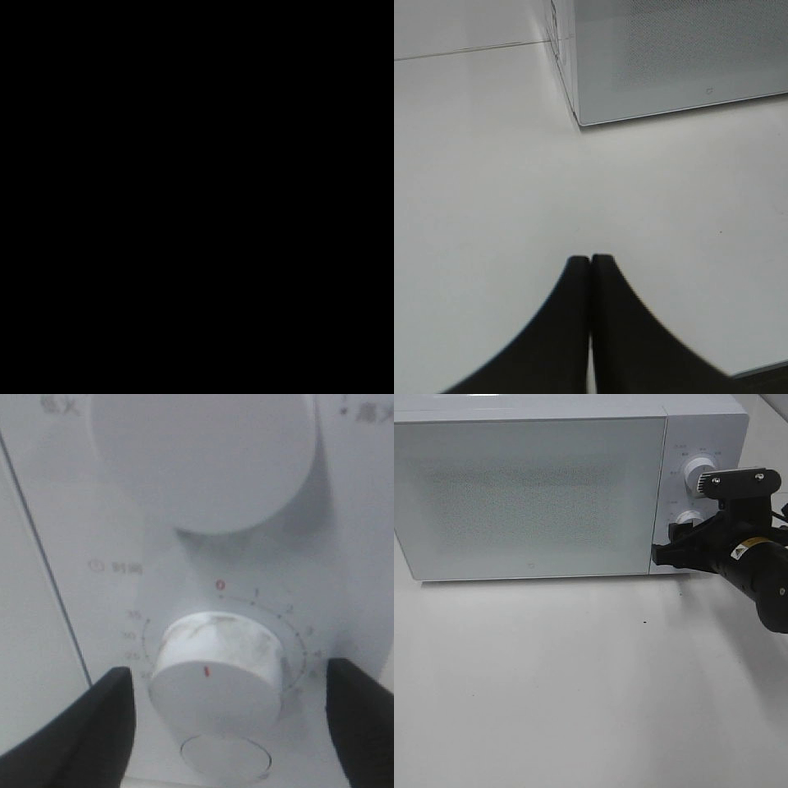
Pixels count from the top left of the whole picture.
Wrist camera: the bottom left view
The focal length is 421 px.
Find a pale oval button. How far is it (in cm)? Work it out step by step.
Location: (226, 757)
Opposite edges: (181, 756), (270, 766)
Span in the image = √((270 − 181)² + (766 − 756)²) = 90 px
Real span ≈ 3.4 cm
Depth = focal length × real span / span in the image = 421 × 3.4 / 90 = 15.9 cm
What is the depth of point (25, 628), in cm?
12.5
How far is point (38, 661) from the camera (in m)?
0.135
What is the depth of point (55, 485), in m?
0.092
